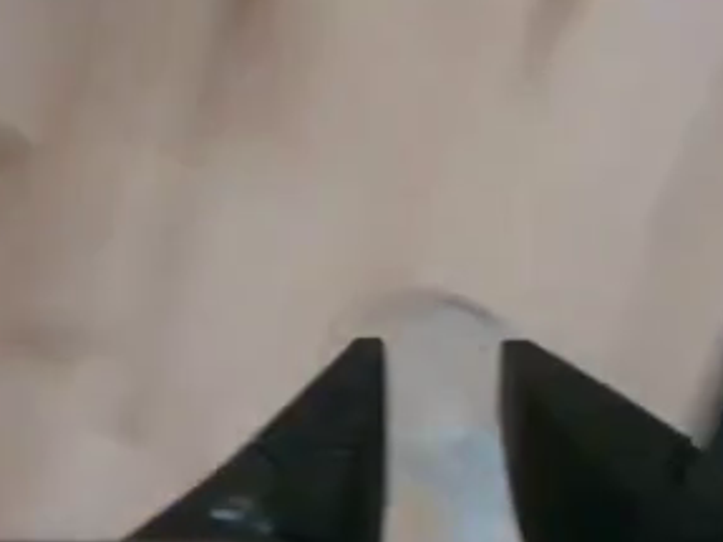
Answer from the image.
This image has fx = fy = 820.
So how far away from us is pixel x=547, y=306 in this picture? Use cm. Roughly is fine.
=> 31 cm
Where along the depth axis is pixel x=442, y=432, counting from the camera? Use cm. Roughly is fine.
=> 31 cm
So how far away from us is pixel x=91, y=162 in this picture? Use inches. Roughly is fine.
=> 10 in
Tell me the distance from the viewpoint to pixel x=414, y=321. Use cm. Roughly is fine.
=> 30 cm
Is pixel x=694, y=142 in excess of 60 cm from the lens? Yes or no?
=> no
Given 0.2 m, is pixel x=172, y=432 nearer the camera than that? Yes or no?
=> no
